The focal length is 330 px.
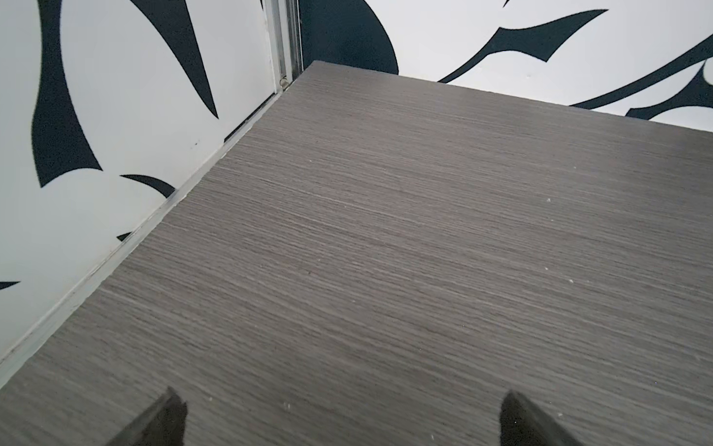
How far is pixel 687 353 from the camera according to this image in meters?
0.191

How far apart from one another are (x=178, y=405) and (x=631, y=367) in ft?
0.727

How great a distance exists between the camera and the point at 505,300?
208 millimetres

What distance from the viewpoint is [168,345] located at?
7.01 inches

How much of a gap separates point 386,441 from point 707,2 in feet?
1.467

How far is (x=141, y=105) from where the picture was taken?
0.277 m

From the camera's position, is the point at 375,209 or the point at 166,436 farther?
the point at 375,209

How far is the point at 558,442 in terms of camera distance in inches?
3.14

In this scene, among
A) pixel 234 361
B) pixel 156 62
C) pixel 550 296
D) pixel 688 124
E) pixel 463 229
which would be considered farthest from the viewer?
pixel 688 124

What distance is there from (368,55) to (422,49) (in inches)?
2.80

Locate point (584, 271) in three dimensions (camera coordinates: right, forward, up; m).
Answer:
(0.151, 0.226, -0.031)

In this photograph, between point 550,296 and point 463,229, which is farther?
point 463,229

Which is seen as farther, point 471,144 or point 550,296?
point 471,144

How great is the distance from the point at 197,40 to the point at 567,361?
0.389 meters

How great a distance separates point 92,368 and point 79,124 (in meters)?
0.169

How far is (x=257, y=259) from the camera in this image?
221 millimetres

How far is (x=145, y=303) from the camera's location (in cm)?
19.4

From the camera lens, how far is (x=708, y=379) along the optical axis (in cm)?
18.1

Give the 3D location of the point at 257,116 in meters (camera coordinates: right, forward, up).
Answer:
(-0.136, 0.439, 0.136)

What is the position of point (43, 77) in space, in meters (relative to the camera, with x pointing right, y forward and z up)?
(-0.208, 0.205, 0.090)

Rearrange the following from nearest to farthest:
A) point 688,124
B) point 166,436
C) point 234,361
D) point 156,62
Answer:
1. point 166,436
2. point 234,361
3. point 156,62
4. point 688,124

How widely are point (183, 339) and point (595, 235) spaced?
28.8cm

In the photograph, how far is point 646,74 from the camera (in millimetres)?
361
